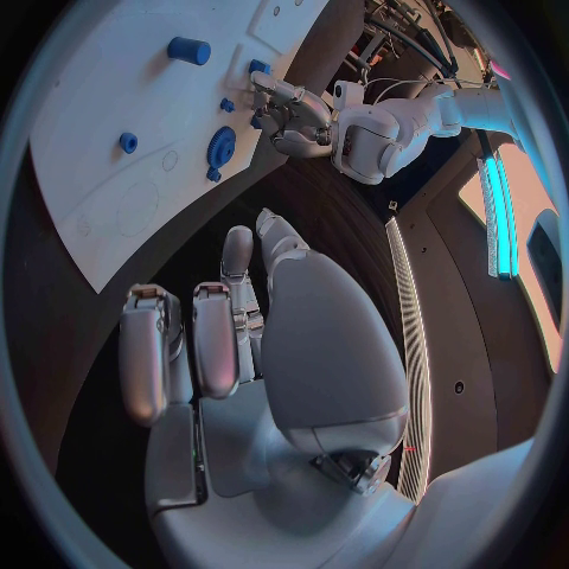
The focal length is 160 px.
The depth of point [147, 243] exceeds that of point [160, 155] by 63 mm.
Of point [384, 263] and point [153, 180], the shallower in depth is point [153, 180].
In the real scene, point [170, 184] and point [192, 196] are separated by 67 mm, point to point.
Between point [192, 196] and point [170, 184], the one closer to the camera is point [170, 184].
The estimated depth of point [407, 285] from the camera is 1445 mm.
